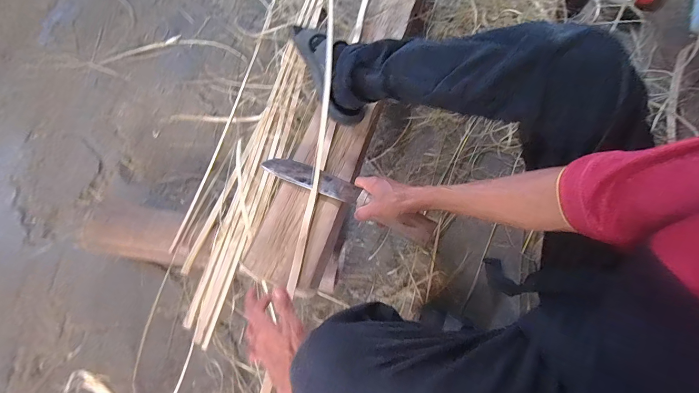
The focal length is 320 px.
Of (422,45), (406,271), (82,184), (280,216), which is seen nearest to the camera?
(422,45)

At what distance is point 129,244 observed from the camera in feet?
1.885

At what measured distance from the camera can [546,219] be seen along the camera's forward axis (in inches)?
13.91

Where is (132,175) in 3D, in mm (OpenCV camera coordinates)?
(-485, -48, 717)

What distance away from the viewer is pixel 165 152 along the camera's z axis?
0.731m

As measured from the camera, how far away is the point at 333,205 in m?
0.536

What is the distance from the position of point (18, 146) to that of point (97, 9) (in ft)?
1.425

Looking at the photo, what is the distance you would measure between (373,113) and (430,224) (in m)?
0.256

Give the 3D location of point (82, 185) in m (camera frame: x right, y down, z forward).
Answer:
(-0.589, -0.025, 0.706)

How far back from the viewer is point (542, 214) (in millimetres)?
353

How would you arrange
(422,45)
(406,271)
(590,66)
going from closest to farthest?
(590,66), (422,45), (406,271)

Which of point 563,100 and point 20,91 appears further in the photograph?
point 20,91

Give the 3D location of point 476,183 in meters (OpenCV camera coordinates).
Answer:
(0.162, -0.017, 0.407)

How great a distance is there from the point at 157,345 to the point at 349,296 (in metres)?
0.366

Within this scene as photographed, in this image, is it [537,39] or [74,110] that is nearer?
[537,39]

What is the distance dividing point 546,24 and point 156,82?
82.0 cm

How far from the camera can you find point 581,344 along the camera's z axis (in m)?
0.312

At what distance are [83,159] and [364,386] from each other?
0.808 meters

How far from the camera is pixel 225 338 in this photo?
58.8cm

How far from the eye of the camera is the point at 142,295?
0.628 meters

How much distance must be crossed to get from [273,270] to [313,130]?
10.03 inches

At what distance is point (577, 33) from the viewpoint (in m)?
0.361
